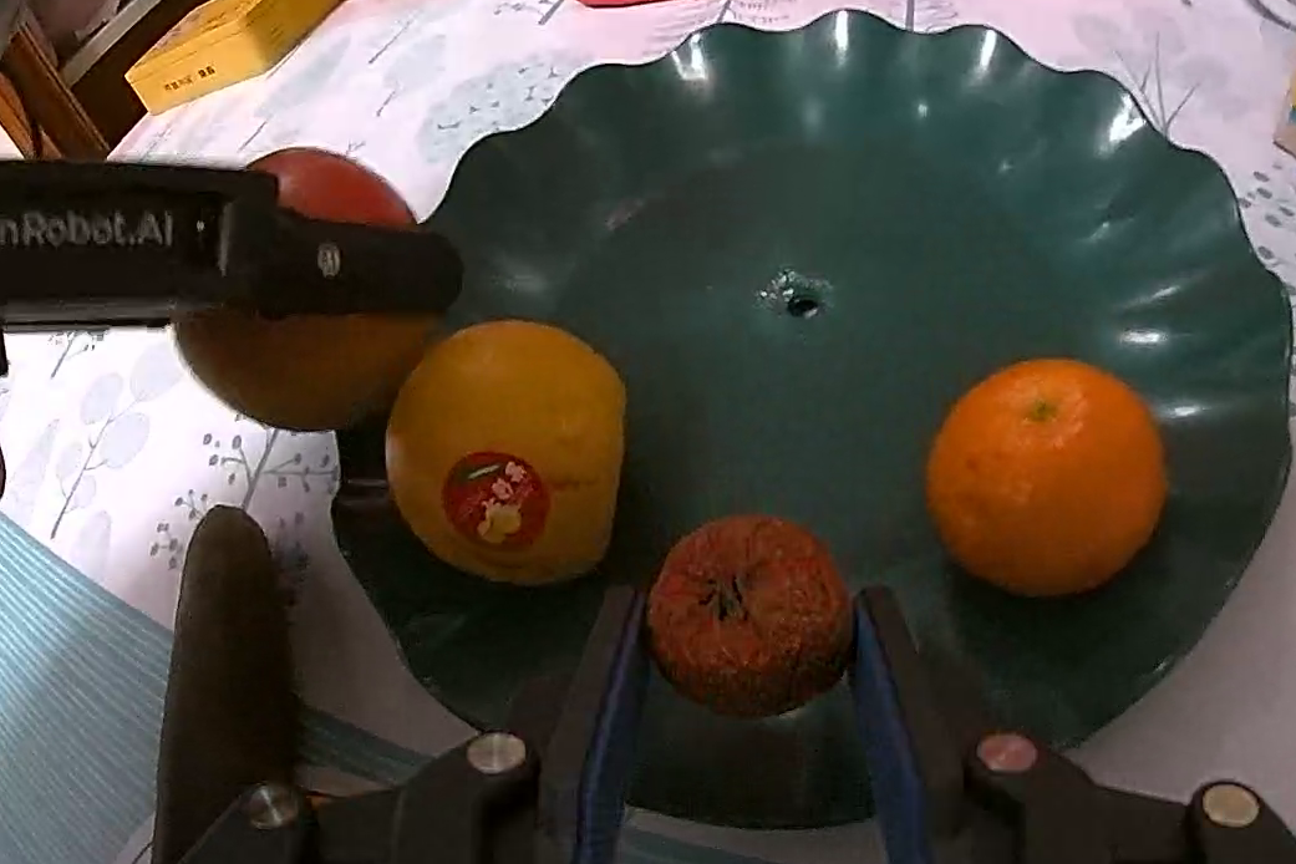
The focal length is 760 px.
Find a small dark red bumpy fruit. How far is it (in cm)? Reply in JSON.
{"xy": [752, 631], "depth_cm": 10.2}
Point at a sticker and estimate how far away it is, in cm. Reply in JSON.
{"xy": [503, 468], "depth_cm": 13.3}
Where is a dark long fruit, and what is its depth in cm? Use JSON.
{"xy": [229, 675], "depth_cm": 14.2}
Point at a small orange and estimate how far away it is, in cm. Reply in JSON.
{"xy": [1047, 476], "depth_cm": 12.4}
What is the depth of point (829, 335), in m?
0.189
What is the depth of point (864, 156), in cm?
22.4
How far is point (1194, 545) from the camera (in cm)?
12.7
